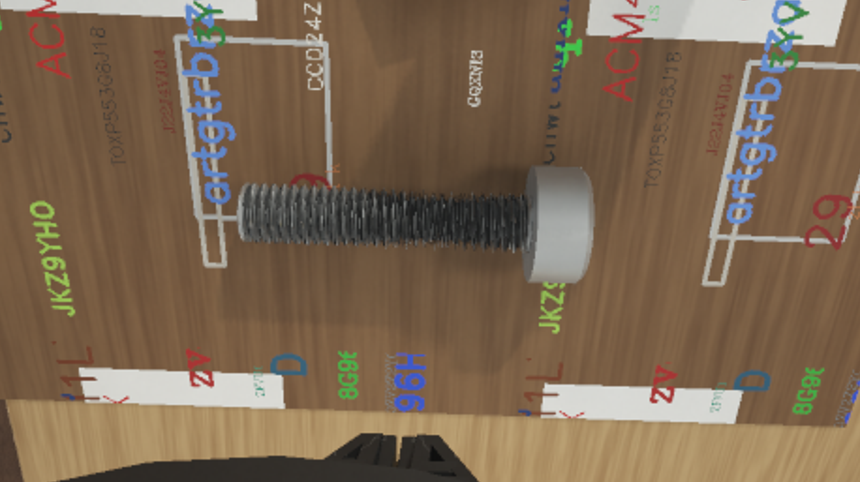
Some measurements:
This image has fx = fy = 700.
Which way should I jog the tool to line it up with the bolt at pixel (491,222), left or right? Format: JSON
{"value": "right"}
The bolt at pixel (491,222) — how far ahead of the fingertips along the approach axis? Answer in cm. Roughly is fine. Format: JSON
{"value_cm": 12}
